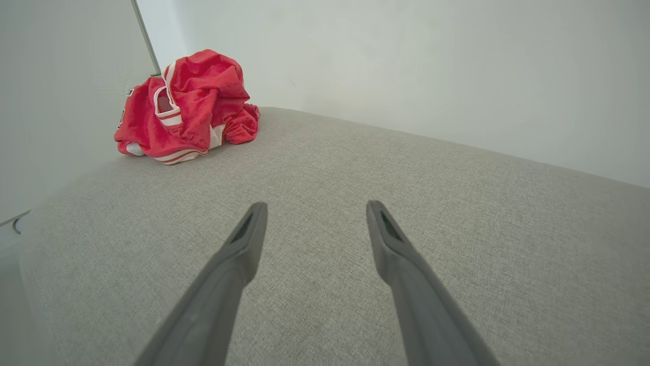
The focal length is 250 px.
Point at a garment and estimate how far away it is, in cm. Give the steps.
Pixel: (186, 112)
Endpoints: (117, 130), (244, 90)
Apparent span = sqrt((244 - 117)^2 + (130 - 90)^2) = 133 px
Physical span: about 18.9 cm
Distance = focal length * physical span / apparent span = 250 * 18.9 / 133 = 35.5 cm
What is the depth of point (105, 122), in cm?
87.6
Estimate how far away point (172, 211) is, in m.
0.274
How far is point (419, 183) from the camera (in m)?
0.257
